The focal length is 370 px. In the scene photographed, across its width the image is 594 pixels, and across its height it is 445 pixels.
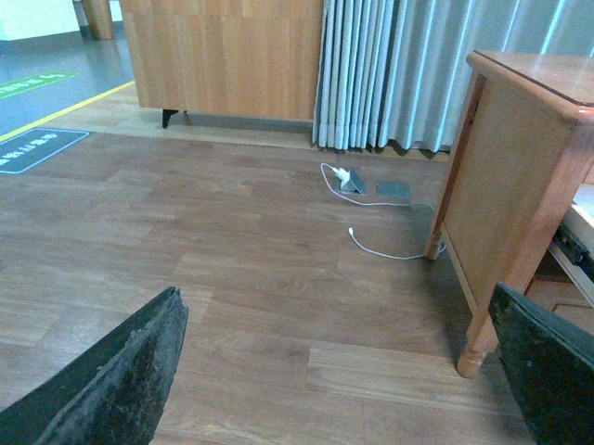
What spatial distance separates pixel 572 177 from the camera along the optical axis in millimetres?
455

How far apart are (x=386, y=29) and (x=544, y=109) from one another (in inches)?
44.40

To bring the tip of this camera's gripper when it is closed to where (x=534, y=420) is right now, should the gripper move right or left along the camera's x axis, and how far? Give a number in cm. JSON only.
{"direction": "right", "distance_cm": 4.3}

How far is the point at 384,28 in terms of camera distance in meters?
1.403

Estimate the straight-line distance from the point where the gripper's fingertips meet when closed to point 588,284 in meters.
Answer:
0.491

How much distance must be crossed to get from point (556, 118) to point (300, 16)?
131.4 cm

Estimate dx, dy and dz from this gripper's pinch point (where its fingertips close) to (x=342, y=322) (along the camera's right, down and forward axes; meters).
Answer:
(0.093, 0.195, 0.734)

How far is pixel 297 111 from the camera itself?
172.1 cm

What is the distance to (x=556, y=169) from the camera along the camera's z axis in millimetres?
453

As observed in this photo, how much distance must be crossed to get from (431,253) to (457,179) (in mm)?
248

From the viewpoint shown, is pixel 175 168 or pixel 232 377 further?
pixel 175 168

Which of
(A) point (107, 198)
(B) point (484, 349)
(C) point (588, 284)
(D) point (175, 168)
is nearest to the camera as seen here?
(C) point (588, 284)

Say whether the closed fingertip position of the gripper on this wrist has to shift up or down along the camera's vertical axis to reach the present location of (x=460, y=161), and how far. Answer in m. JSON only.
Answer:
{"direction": "up", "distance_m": 0.171}

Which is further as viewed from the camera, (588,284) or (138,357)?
(588,284)

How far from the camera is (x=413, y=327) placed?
0.828 meters

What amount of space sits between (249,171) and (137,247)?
571mm

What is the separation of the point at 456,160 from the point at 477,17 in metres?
0.903

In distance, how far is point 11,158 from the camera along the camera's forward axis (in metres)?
1.486

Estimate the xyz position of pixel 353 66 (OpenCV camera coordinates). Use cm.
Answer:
(22.7, -65.4, 148.9)

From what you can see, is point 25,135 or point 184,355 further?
point 25,135

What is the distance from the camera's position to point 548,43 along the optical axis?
137.0 centimetres

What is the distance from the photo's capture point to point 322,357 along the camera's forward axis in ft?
2.464

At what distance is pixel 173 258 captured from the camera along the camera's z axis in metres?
1.003

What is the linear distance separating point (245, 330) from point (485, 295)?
1.579 ft

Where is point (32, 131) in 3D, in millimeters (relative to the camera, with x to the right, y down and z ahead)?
(-1254, -460, 1741)

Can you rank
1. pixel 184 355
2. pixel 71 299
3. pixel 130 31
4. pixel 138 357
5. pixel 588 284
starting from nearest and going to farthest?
pixel 138 357 < pixel 588 284 < pixel 184 355 < pixel 71 299 < pixel 130 31

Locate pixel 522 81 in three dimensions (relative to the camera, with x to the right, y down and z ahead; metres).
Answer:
(0.324, -0.211, 0.527)
